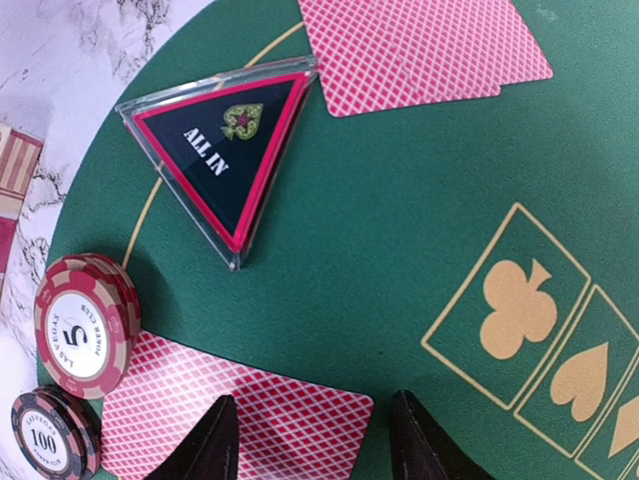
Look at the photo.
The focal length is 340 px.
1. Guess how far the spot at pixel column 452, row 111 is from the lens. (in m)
Close to 0.102 m.
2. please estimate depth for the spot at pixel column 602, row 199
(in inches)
Somewhere near 3.8 in.
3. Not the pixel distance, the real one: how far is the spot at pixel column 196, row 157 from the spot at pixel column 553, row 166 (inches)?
Looks like 4.7 in.
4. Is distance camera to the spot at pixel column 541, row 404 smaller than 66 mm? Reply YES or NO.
NO
